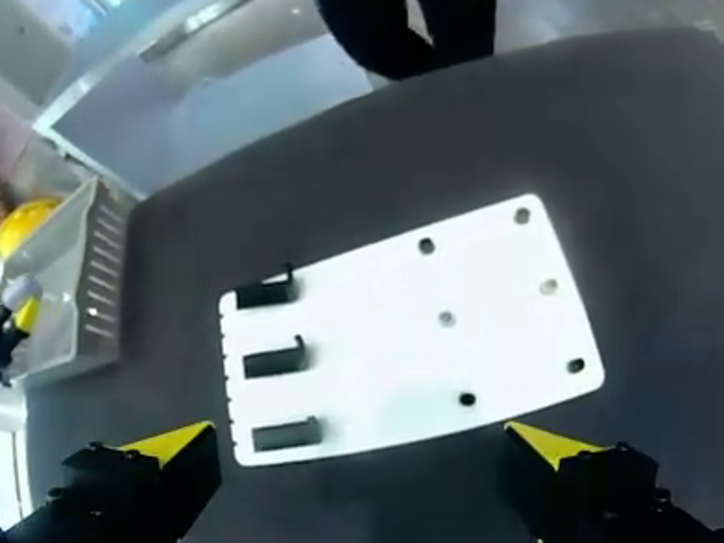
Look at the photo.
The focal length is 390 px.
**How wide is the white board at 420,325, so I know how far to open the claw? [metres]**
0.16 m

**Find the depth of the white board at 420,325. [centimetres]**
29 cm

